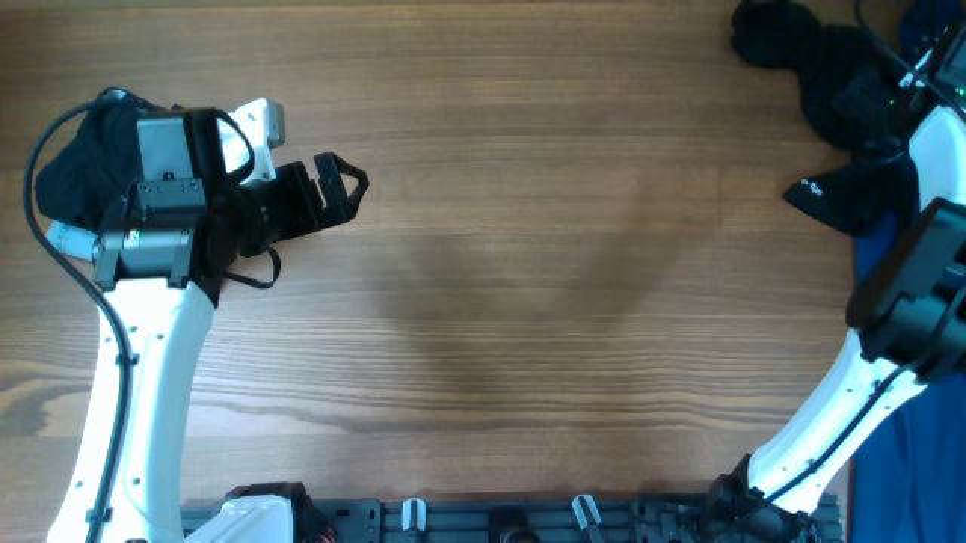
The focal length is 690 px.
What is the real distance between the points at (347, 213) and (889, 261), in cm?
46.9
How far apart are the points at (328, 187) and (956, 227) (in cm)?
51.7
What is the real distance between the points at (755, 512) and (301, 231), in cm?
52.1
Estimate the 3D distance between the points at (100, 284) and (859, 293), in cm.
60.2
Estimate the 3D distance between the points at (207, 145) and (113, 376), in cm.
20.0
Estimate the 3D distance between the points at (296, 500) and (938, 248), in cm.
61.4
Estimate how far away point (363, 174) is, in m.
0.705
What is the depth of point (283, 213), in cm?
63.1
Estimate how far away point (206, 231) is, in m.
0.500
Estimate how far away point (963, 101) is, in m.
0.660
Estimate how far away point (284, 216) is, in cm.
63.3
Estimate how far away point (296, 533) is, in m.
0.685
